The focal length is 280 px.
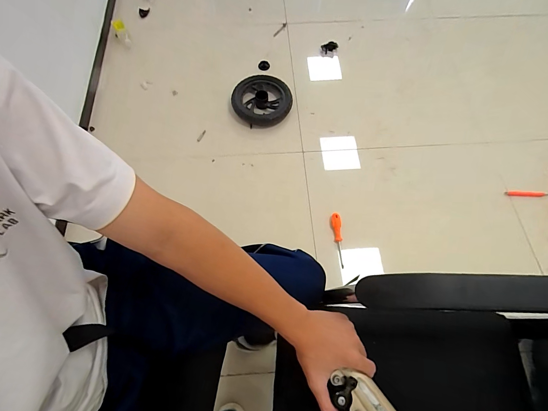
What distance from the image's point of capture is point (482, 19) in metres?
1.502

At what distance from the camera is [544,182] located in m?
1.156

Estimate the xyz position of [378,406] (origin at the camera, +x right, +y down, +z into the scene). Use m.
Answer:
(0.147, 0.284, 0.401)

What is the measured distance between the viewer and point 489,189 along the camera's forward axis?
113.4 centimetres

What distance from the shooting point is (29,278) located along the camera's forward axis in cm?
27.0

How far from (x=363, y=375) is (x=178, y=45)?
1.604 metres

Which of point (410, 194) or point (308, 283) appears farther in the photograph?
point (410, 194)

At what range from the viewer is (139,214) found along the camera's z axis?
285mm

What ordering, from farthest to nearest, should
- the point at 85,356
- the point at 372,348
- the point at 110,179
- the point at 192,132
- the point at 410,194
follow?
1. the point at 192,132
2. the point at 410,194
3. the point at 372,348
4. the point at 85,356
5. the point at 110,179

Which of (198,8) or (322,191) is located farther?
(198,8)

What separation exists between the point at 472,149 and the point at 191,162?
1.193 metres

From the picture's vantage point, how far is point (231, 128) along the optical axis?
4.086ft

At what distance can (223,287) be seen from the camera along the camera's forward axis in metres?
0.354

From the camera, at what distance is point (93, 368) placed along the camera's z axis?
15.33 inches

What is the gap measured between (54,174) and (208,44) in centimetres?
147.5

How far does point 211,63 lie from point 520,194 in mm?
1486

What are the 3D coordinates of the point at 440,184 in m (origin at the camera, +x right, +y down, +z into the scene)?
(0.658, -0.083, 1.123)

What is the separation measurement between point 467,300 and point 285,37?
147.3cm

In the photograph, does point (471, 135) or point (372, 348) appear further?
point (471, 135)

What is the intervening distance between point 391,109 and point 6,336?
156.2cm

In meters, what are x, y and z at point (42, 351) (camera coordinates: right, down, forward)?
(-0.237, 0.150, 0.291)

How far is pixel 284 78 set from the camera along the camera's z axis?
137.0cm

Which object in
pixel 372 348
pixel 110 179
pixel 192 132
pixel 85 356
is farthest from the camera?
pixel 192 132
